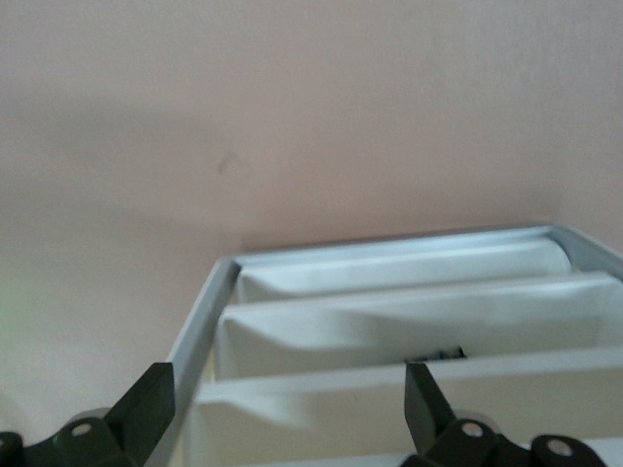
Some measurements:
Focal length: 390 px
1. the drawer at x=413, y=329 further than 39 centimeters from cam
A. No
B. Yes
A.
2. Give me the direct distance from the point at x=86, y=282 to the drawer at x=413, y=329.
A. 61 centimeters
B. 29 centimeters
B.
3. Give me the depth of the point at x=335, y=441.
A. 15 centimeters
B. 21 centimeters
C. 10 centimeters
B.
